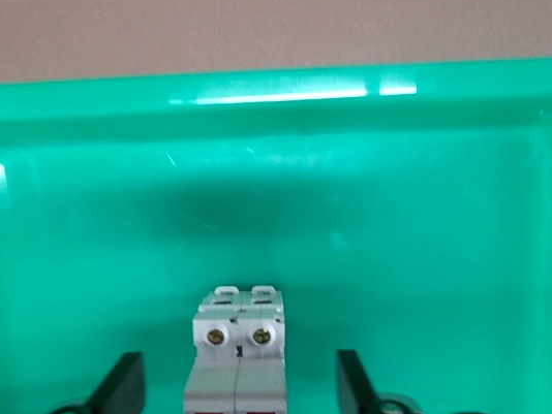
- measured distance the circuit breaker near (x=240, y=377) to the spot at (x=482, y=285) (centimetres): 12.7
- dist the spot at (x=214, y=263) to the spot at (x=426, y=72) (centimetres): 12.3
- d(the spot at (x=1, y=358), the spot at (x=528, y=278)) (centimetres): 26.7
- distant one of the circuit breaker near (x=240, y=377), the spot at (x=136, y=35): spot at (x=136, y=35)
- the spot at (x=528, y=278) rearward offset from the spot at (x=426, y=72) (centimetres): 4.0
- the spot at (x=1, y=358) camera depth (centimetres): 19.7
- the spot at (x=359, y=117) depth estimate (centimetres): 17.6
- the spot at (x=482, y=285) depth estimate (centimetres): 19.5
